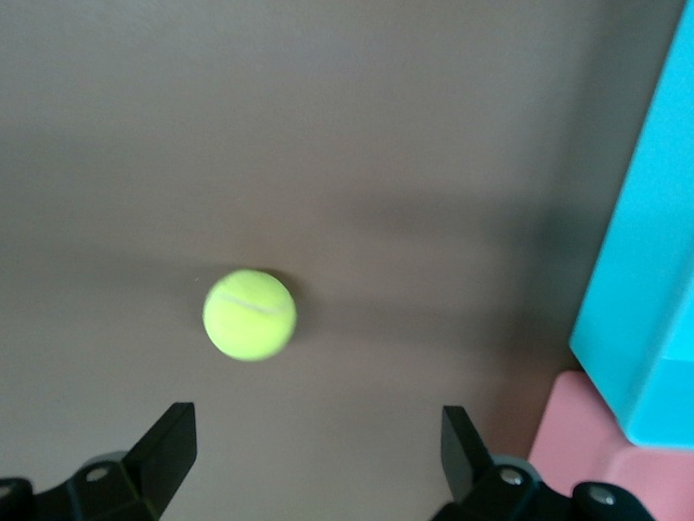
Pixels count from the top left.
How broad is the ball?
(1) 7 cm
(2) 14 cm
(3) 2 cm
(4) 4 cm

(1) 7 cm

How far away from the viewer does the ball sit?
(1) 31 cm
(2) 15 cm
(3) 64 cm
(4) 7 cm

(1) 31 cm

